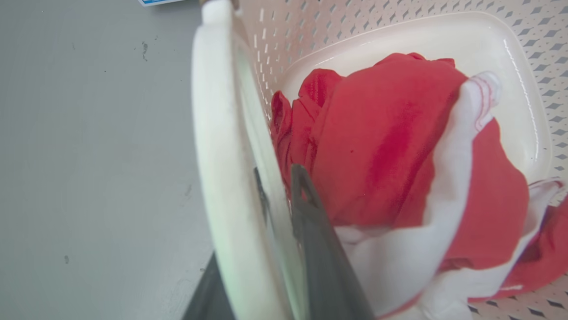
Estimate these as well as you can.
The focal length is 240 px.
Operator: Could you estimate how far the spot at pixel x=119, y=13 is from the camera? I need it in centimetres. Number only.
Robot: 48.0
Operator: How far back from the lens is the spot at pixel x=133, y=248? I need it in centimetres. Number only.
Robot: 42.6
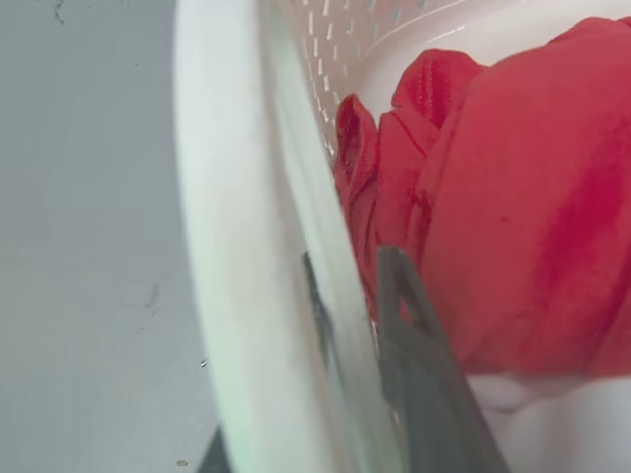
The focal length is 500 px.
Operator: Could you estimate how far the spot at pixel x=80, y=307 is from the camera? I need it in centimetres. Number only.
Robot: 45.8
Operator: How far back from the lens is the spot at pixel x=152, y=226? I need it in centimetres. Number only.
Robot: 46.0
